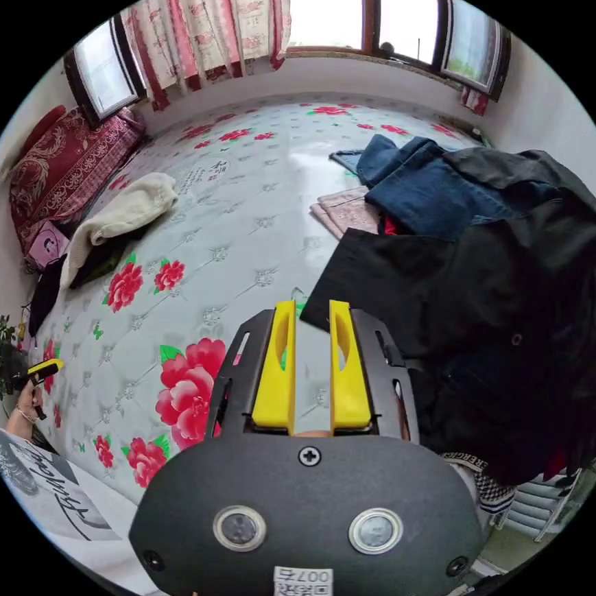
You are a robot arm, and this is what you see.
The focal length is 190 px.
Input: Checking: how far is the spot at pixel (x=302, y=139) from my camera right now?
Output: 481 mm
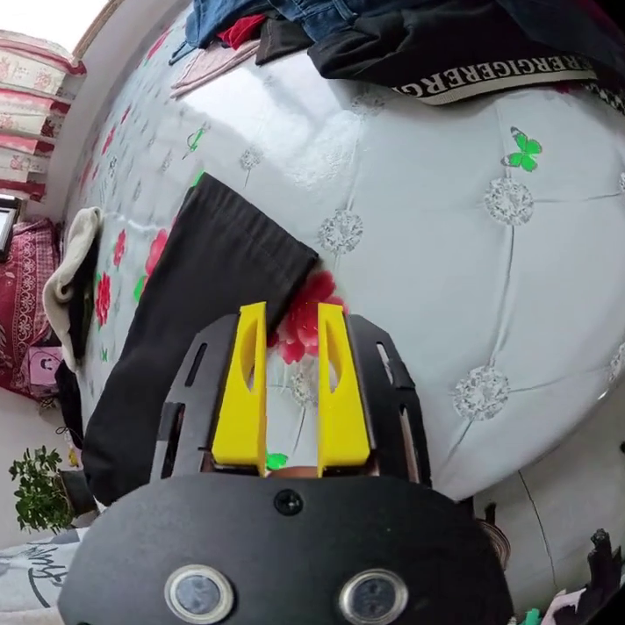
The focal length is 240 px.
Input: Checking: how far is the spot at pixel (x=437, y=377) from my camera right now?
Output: 115 mm
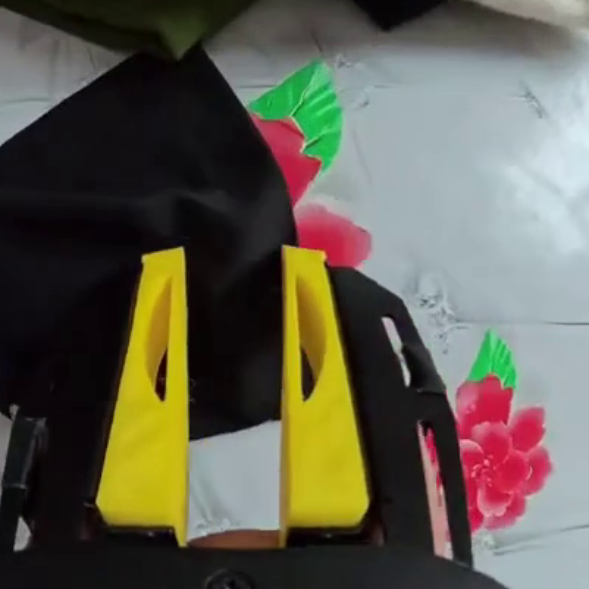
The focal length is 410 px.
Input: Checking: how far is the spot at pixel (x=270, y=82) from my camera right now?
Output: 156 mm
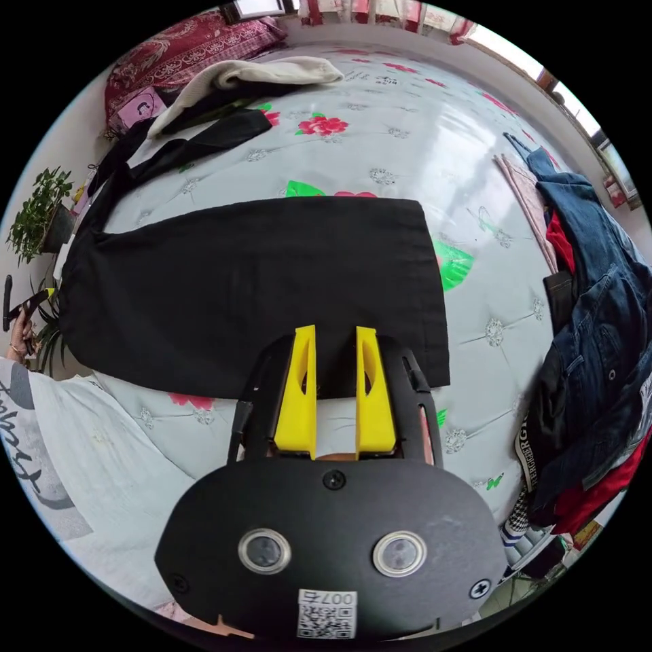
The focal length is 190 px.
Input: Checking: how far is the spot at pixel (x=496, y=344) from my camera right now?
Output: 144 mm
